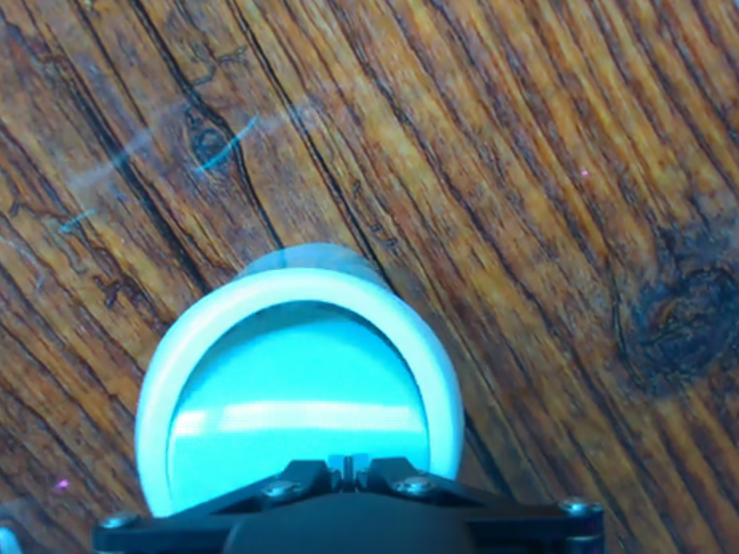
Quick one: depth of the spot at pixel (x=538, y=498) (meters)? about 0.463 m
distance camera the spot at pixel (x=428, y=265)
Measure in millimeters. about 425 mm
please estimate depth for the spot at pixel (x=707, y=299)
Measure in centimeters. about 43.7 cm
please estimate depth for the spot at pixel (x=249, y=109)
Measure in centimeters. about 39.8 cm
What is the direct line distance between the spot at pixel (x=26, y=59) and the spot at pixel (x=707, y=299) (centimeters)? about 41.2 cm
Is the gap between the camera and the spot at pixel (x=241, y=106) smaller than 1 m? yes
